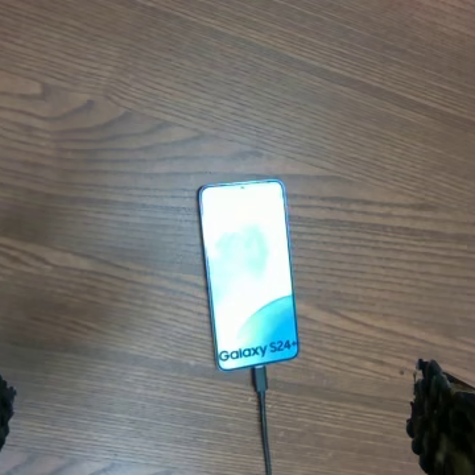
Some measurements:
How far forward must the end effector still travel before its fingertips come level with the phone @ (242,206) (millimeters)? Approximately 265 mm.
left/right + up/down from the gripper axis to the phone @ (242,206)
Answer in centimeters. 2.3 cm to the right, 6.3 cm down.
